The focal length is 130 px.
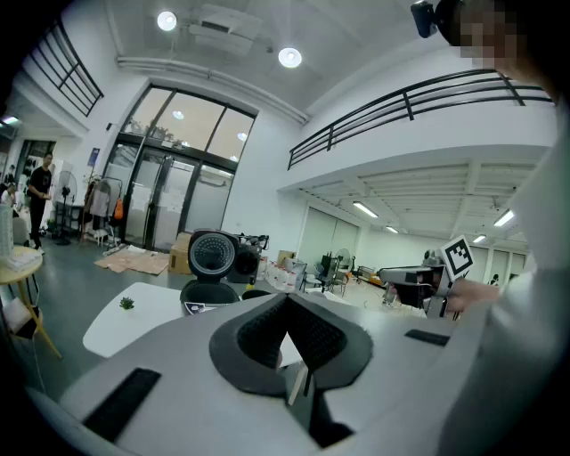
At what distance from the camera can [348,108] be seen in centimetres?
212.5

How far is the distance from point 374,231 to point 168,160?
7738 mm

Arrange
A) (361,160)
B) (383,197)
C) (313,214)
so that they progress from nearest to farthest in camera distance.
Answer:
1. (361,160)
2. (383,197)
3. (313,214)

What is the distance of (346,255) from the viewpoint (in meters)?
5.111

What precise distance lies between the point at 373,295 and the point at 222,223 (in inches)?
201.71

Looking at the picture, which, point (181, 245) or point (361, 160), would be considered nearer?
point (361, 160)

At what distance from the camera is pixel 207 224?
3.116 m

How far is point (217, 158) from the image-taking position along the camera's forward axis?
118.70 inches

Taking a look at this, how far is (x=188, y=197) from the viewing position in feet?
9.201

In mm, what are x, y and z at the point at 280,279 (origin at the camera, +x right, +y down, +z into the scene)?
(-129, 1201, 3006)

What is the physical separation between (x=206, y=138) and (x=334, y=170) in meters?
3.266

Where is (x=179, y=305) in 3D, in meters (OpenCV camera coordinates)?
(-0.591, 0.432, 0.572)

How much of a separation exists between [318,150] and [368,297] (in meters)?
4.340

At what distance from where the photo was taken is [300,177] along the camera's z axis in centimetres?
273.5

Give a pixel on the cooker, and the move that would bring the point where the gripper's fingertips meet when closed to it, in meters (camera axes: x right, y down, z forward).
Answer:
(209, 264), offset (-0.415, 0.148, 0.544)

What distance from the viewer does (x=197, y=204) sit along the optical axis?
2.947 m

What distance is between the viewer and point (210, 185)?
10.048 ft

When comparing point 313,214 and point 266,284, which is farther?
point 313,214
